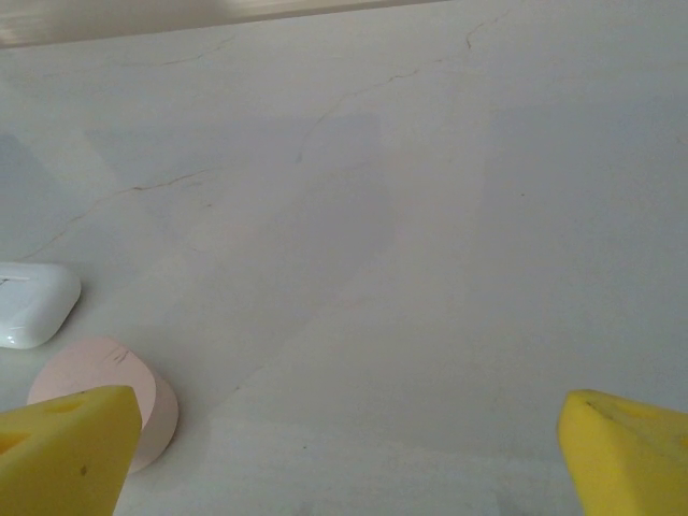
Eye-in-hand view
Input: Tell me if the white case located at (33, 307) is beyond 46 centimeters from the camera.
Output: no
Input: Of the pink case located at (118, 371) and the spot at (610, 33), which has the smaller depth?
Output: the pink case located at (118, 371)
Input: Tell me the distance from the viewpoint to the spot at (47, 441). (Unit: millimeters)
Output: 68 millimeters
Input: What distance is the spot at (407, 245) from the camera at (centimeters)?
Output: 21 centimeters
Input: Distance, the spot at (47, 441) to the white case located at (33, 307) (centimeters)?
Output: 16 centimeters
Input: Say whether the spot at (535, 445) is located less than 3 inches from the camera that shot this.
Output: no
